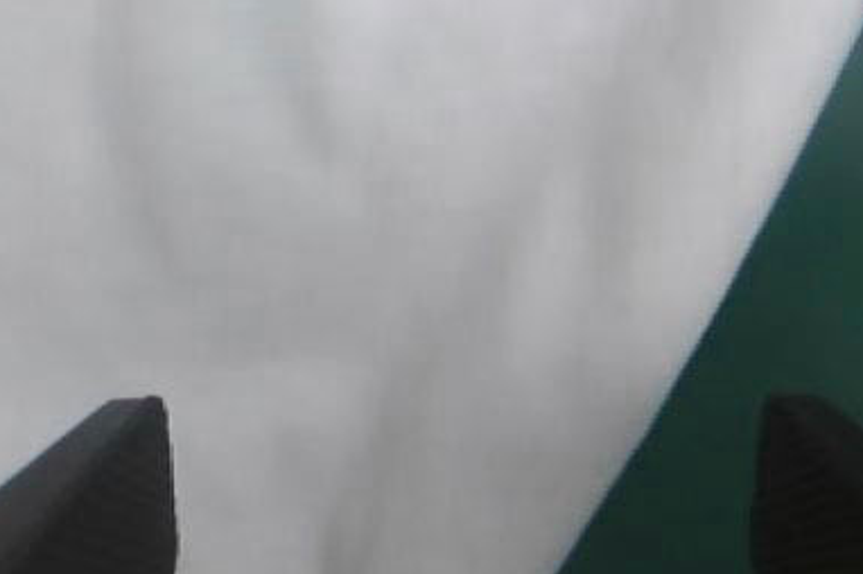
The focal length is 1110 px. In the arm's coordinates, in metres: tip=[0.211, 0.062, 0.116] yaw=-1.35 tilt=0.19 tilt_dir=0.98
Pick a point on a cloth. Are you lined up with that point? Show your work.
Cloth: pixel (326, 71)
Where the gripper would land: (490, 331)
Error right in the picture ≈ -0.025 m
Error up in the picture ≈ 0.038 m
Picture right, in the arm's axes = (cos(yaw), sin(yaw)) = (cos(-1.35), sin(-1.35)) = (0.219, -0.976)
Picture up, in the arm's axes = (-sin(yaw), cos(yaw)) = (0.976, 0.219)
Move = error right × picture right + error up × picture up = -0.025 × (0.219, -0.976) + 0.038 × (0.976, 0.219) = (0.032, 0.033) m
Target = tip + move = (0.211, 0.062) + (0.032, 0.033) = (0.243, 0.095) m
Distance to move = √(0.032² + 0.033²) = 0.046 m
Lined up (within 0.02 m)? 0.046 ≥ 0.02, so no
